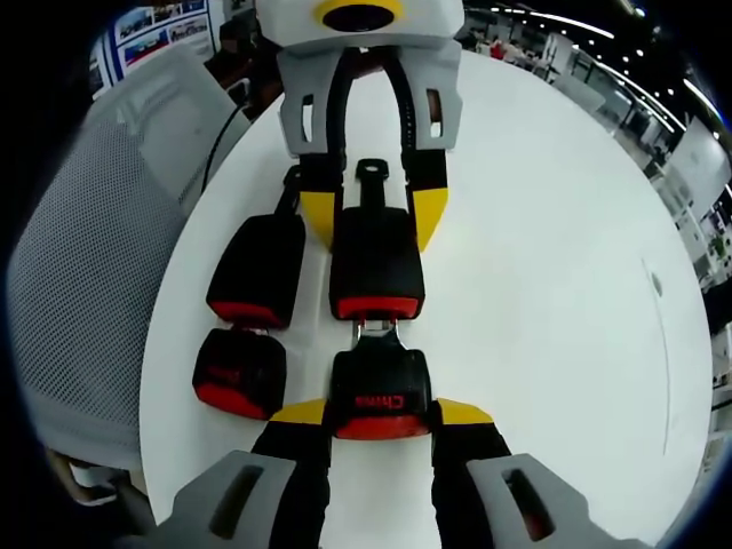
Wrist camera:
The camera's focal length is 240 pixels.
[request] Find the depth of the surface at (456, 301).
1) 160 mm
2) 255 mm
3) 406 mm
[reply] 1)
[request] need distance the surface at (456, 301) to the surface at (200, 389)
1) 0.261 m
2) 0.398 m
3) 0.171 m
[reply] 3)
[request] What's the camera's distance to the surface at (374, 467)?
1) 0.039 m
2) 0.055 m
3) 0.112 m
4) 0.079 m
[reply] 3)
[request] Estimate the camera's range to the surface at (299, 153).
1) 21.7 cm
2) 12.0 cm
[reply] 2)
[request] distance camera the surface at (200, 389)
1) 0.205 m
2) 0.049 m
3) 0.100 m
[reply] 3)
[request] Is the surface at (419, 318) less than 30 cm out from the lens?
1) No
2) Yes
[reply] 2)
